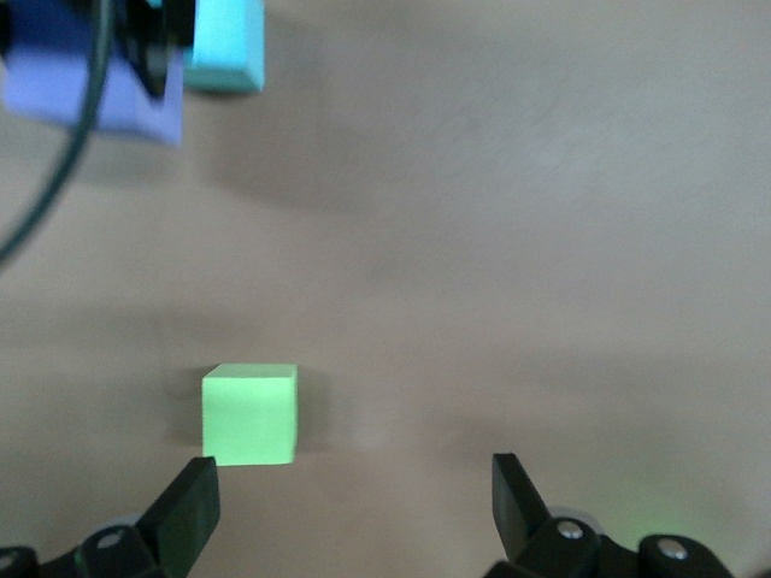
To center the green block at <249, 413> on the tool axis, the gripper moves 80 millimetres to the left and 39 millimetres down.
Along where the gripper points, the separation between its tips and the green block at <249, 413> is 143 millimetres.
